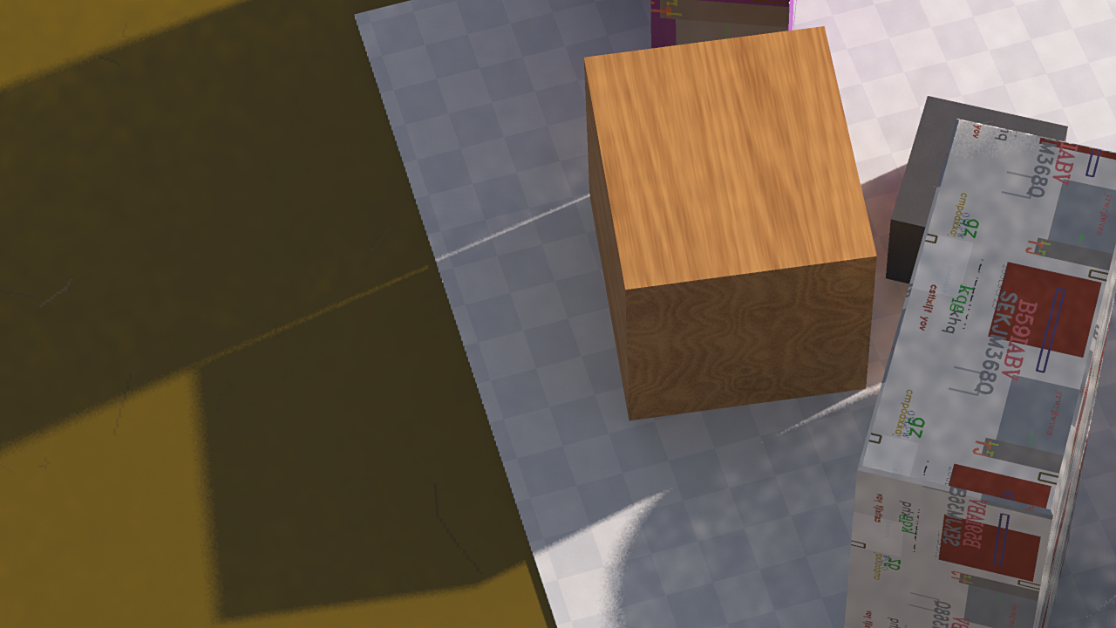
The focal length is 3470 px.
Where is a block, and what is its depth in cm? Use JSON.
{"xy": [729, 222], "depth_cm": 87.1}
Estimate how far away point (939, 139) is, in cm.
92.6
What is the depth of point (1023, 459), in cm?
70.7
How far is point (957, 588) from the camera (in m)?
0.74
